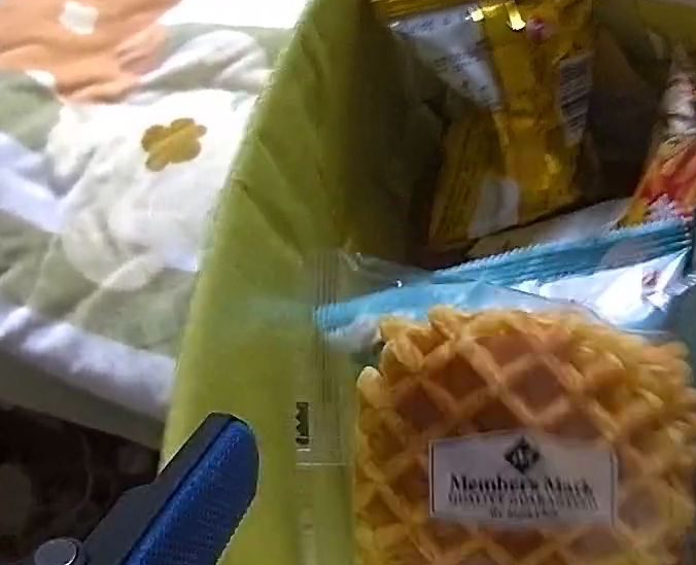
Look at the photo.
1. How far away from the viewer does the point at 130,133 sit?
roughly 23.3 inches
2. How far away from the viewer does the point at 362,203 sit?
roughly 9.7 inches
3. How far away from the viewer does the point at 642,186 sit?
roughly 8.0 inches
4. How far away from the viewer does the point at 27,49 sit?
roughly 24.0 inches
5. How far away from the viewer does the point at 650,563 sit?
roughly 5.3 inches
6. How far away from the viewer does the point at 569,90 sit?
roughly 8.9 inches
